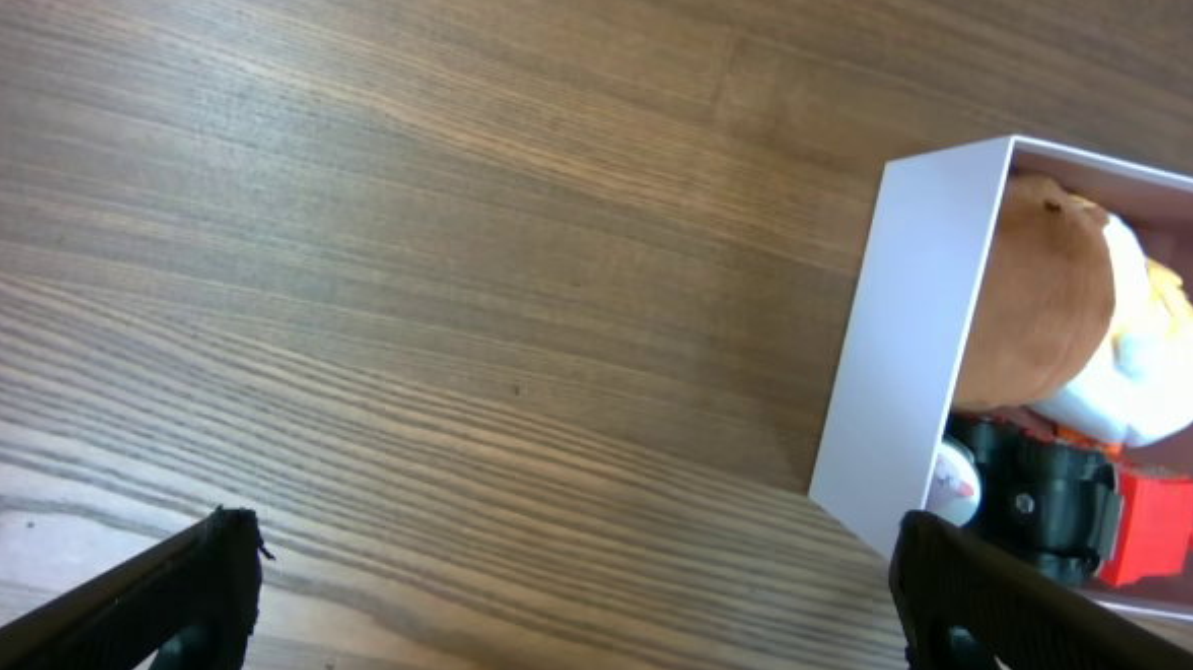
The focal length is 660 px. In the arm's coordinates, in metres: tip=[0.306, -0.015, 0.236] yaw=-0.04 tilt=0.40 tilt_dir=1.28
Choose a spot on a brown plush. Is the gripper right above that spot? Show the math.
Brown plush: at (1047, 299)
Spot straight below the gripper: (528, 340)
Gap right in the picture ~ 0.219 m
Gap up in the picture ~ 0.027 m
Picture right, in the arm's axes = (cos(yaw), sin(yaw)) = (cos(-0.04), sin(-0.04)) = (0.999, -0.040)
Picture up, in the arm's axes = (-sin(yaw), cos(yaw)) = (0.040, 0.999)
Move = gap right * picture right + gap up * picture up = 0.219 * (0.999, -0.040) + 0.027 * (0.040, 0.999) = (0.220, 0.018) m
Goal = tip + move = (0.306, -0.015) + (0.220, 0.018) = (0.526, 0.003) m
Distance to move = sqrt(0.220**2 + 0.018**2) = 0.221 m
Lined up (within 0.02 m)? 0.221 >= 0.02, so no
